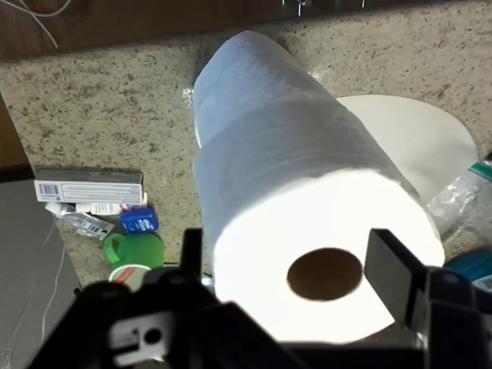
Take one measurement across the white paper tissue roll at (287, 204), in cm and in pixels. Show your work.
Real size: about 13.0 cm
Endpoints: (215, 282), (362, 125)
Apparent size = sqrt((362 - 215)^2 + (282 - 125)^2) = 215 px
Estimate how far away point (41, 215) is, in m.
1.279
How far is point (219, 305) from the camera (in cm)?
10.1
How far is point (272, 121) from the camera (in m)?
0.260
